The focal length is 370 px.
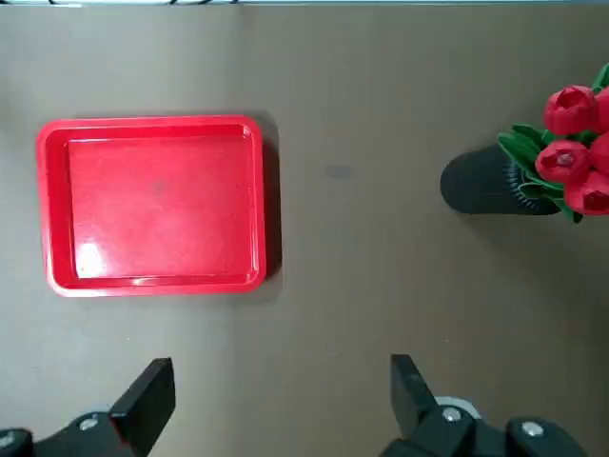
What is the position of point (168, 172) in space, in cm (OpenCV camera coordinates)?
(-21.3, -8.9, 57.3)

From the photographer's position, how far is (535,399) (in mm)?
608

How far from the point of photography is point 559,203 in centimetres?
35.1

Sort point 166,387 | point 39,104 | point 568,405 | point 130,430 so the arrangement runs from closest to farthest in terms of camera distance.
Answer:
point 130,430 < point 166,387 < point 39,104 < point 568,405

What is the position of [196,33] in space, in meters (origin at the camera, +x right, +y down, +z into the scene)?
(-0.168, -0.302, 0.562)

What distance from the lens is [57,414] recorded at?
0.59 m

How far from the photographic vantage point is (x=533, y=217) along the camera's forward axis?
0.59 m

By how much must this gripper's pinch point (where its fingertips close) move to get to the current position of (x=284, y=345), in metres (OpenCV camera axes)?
(-0.027, 0.131, 0.438)

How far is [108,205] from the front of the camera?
1.883 feet

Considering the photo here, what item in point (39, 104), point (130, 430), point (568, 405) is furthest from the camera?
point (568, 405)

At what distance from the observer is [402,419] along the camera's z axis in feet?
0.40

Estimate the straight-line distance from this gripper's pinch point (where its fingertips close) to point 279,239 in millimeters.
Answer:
431

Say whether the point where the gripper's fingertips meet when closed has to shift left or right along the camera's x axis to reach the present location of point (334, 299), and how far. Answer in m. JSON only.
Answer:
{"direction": "right", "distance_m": 0.054}

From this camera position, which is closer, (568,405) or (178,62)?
(178,62)

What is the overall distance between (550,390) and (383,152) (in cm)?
48.3

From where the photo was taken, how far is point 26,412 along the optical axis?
59.0 cm

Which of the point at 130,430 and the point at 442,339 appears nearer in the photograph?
the point at 130,430

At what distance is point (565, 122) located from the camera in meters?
0.27

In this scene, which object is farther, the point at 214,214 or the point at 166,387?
the point at 214,214

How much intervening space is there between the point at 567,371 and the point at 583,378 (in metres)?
0.03

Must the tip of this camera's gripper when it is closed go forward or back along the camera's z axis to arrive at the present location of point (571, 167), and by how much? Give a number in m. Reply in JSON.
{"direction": "forward", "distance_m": 0.121}

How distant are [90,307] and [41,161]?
0.771 ft

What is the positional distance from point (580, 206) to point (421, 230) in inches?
12.32

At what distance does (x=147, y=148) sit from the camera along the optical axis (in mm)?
569

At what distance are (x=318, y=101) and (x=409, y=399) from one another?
0.53m

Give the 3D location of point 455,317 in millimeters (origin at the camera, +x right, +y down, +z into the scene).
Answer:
(243, 142, 597)

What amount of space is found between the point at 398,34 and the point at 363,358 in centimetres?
51.6
